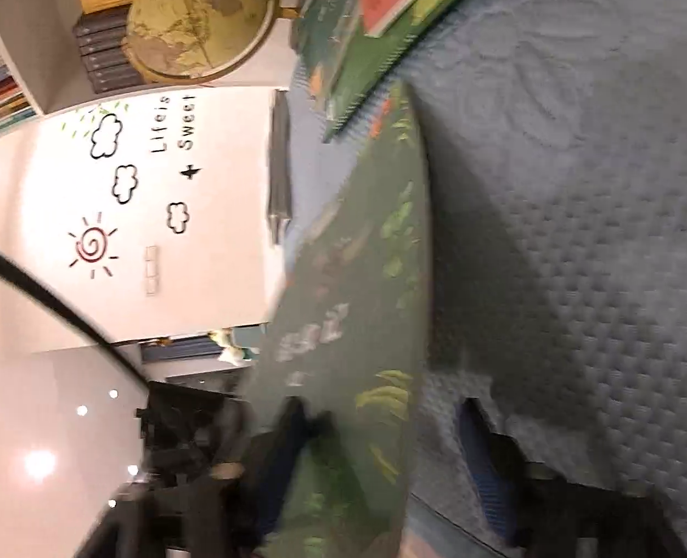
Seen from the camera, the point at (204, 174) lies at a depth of 167.0 centimeters.
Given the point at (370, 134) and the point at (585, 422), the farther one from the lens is the point at (370, 134).
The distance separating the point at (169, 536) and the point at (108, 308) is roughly 179.3 centimeters.
